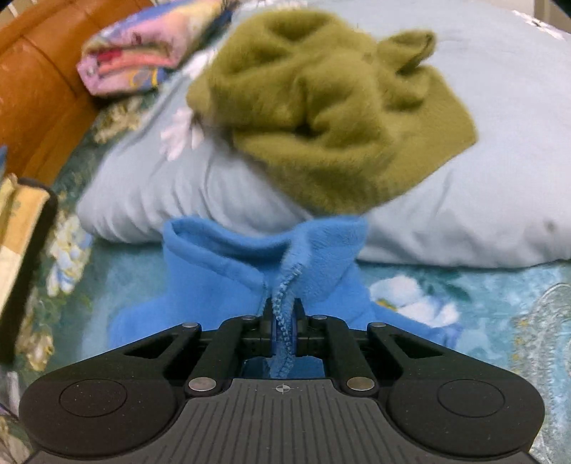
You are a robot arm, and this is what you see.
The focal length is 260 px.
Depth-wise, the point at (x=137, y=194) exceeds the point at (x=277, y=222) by four centimetres.
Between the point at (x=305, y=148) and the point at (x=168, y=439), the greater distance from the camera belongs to the point at (x=305, y=148).
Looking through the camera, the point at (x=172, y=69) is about sixty-one centimetres away.
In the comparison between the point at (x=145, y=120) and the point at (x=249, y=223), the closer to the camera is the point at (x=249, y=223).
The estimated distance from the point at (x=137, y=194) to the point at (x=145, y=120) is nineteen centimetres.
